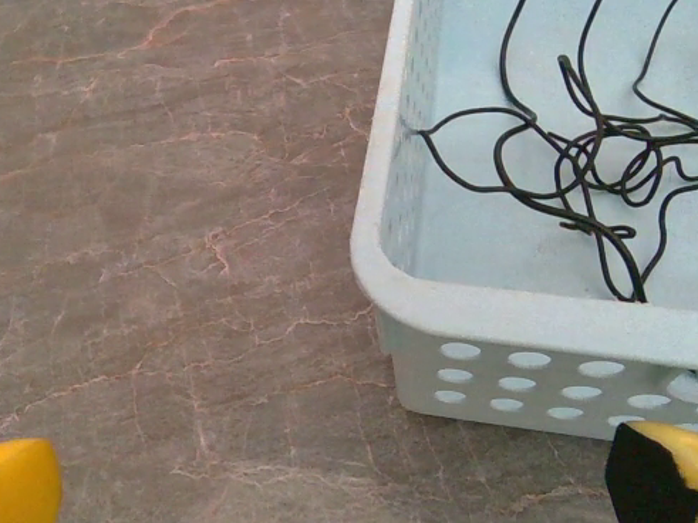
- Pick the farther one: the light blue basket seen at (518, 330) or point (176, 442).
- Point (176, 442)
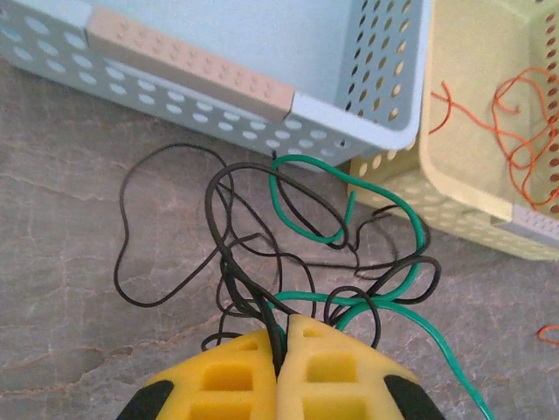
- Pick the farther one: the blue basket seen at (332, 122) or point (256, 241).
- Point (256, 241)
